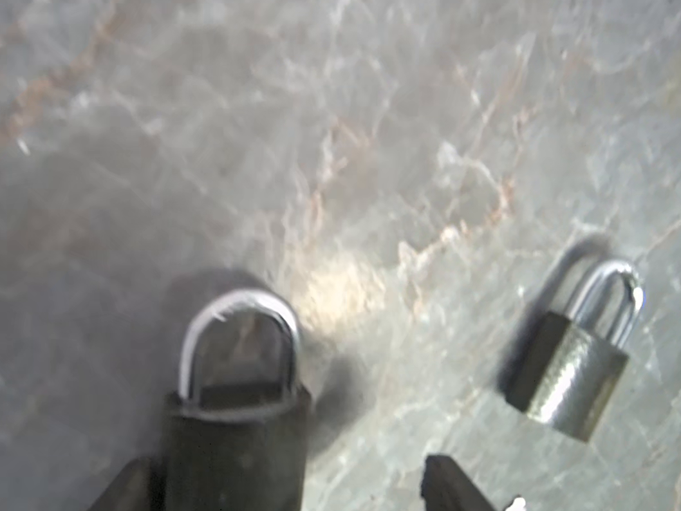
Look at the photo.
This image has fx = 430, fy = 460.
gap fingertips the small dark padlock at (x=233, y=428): 2cm
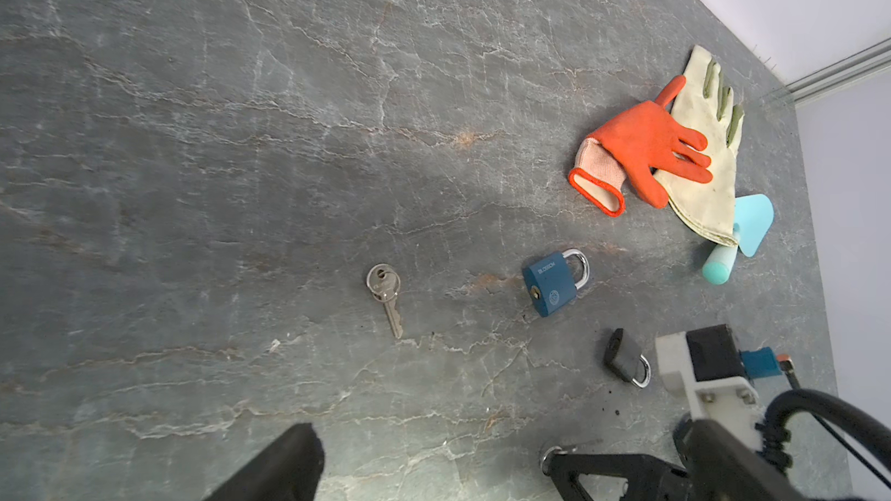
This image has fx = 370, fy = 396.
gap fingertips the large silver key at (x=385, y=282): 15cm
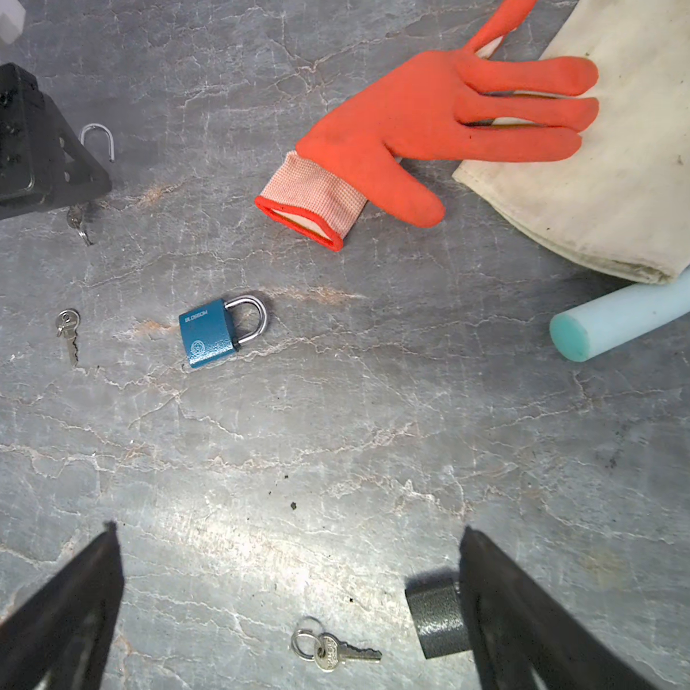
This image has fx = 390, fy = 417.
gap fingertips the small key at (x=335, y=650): 19cm
